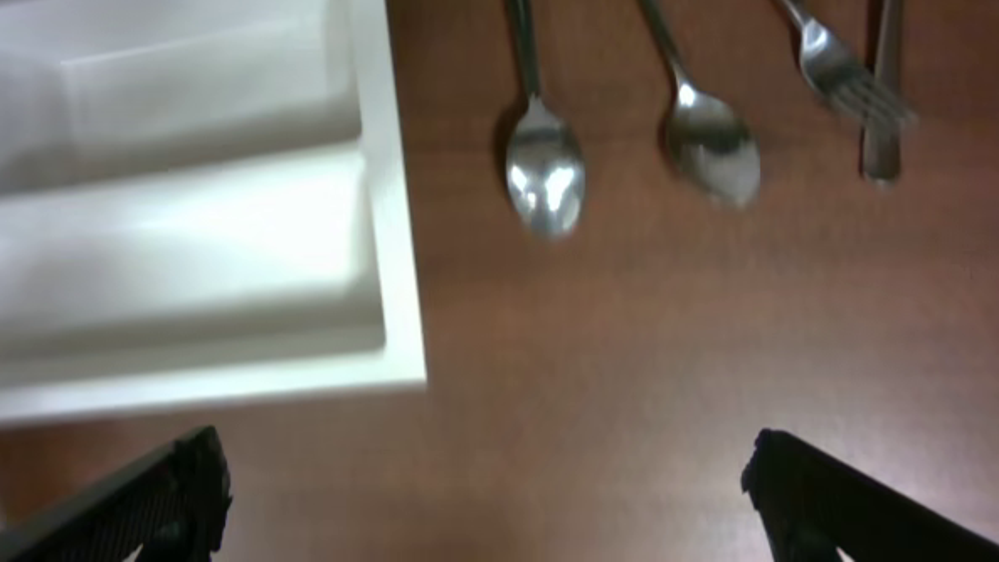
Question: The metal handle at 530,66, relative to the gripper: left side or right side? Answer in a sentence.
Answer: Compared with the jaws, the metal handle at 530,66 is off to the right.

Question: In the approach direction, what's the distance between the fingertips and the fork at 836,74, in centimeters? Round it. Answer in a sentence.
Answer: For the fingertips to be even with the fork at 836,74, the arm must advance 23 centimeters.

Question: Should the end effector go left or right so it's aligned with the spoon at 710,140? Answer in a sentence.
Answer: To center on the spoon at 710,140, the arm must translate right.

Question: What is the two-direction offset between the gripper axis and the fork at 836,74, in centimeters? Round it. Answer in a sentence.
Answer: Aligning the claw with the fork at 836,74 in the tool frame takes 18 centimeters right and 4 centimeters up.

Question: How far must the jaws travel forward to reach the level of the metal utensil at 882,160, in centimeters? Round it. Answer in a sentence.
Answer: The metal utensil at 882,160 lies ahead of the gripper tips, along the gripper axis, by 21 centimeters.

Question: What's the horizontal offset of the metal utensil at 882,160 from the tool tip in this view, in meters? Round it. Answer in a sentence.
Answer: For the fingers to line up with the metal utensil at 882,160, the hand should shift 0.20 meters right.

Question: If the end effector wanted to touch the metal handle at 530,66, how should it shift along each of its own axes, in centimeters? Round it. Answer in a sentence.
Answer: The TCP reaches the metal handle at 530,66 after a tool-frame translation of 2 centimeters right, 4 centimeters up and 24 centimeters forward.

